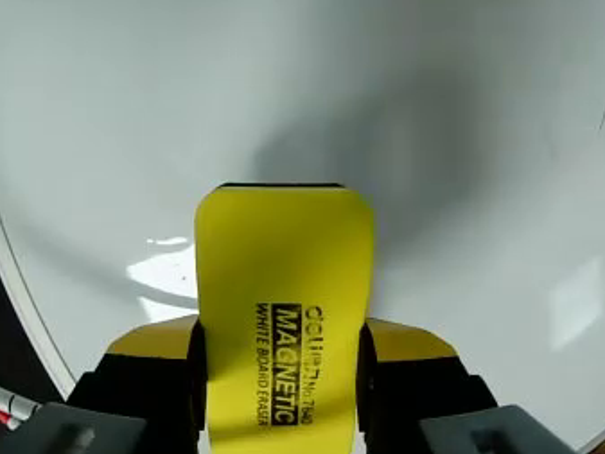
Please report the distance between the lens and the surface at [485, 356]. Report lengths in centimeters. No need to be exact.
Roughly 18 centimeters from the viewpoint.

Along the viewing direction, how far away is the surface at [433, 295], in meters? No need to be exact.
Roughly 0.17 meters.

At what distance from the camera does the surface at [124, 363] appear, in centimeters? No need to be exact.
Estimated at 8 centimeters.

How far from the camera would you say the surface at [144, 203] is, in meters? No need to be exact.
About 0.16 meters from the camera.

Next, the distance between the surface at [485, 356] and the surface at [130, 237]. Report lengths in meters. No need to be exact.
Best guess: 0.19 meters.

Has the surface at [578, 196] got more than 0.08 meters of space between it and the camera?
yes

